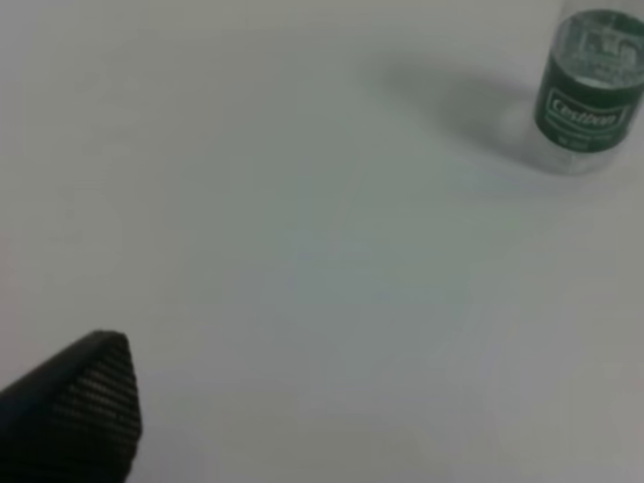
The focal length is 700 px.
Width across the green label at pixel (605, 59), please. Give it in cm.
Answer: 5 cm
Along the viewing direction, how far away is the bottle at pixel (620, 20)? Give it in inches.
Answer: 13 in
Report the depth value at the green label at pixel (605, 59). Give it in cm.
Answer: 35 cm
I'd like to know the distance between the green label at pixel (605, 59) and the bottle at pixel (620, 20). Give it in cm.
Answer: 2 cm
